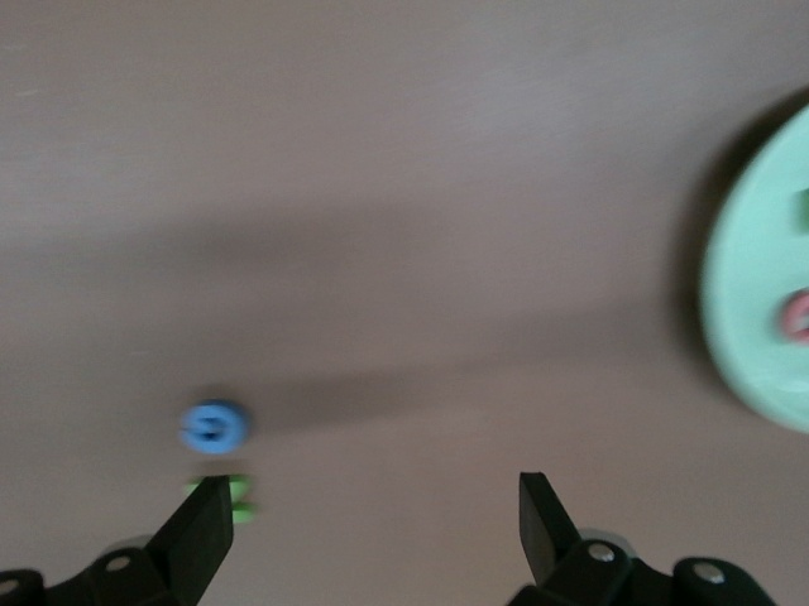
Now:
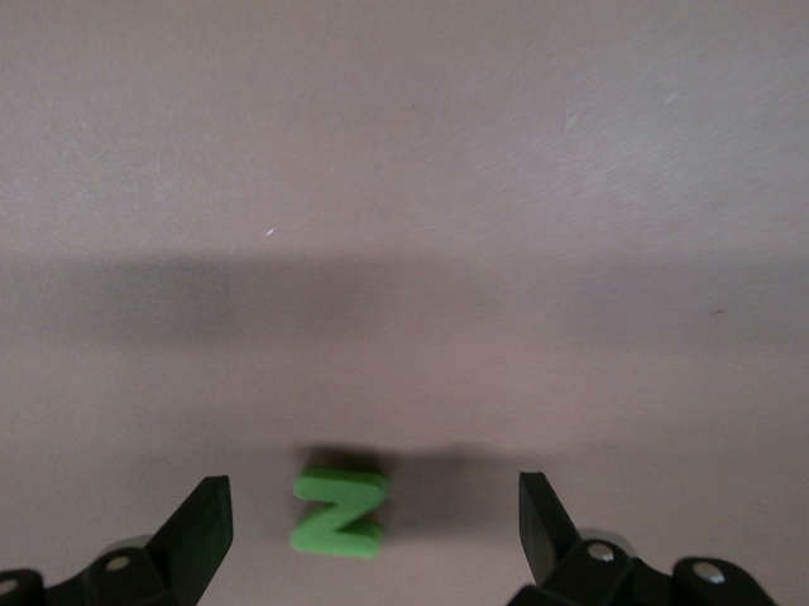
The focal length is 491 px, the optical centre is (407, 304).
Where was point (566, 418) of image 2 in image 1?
[339, 427]
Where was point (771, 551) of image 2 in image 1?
[478, 479]
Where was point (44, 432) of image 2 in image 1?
[34, 486]
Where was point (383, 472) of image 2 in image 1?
[241, 474]
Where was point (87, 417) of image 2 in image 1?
[58, 473]
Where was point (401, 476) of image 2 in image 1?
[252, 474]
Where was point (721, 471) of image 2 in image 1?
[437, 441]
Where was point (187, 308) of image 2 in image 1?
[100, 403]
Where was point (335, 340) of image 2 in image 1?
[192, 406]
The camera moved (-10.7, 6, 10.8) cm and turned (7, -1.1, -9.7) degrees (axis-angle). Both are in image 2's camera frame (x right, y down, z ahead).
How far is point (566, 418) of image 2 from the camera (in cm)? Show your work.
In image 1: (339, 427)
Lens distortion: small
Corrected for the turn = (339, 427) rotated by (-7, 1.1, 9.7) degrees = (321, 479)
Disparity in x = 321 - 566 = -245 px
Pixels from centre = 321 - 407 = -86 px
Depth = (focal length * move right - pixels from centre * move ahead) / disparity = (491 * (-10.7) - (-86) * 10.8) / (-245) = (-5253.7 - (-928.8)) / (-245) = -4324.9 / (-245) = 17.7 cm
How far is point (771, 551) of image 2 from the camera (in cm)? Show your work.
In image 1: (478, 479)
Lens distortion: small
Corrected for the turn = (478, 479) rotated by (-7, 1.1, 9.7) degrees = (454, 561)
Disparity in x = 454 - 771 = -317 px
Pixels from centre = 454 - 407 = 47 px
Depth = (focal length * move right - pixels from centre * move ahead) / disparity = (491 * (-10.7) - 47 * 10.8) / (-317) = (-5253.7 - 507.6) / (-317) = -5761.3 / (-317) = 18.2 cm
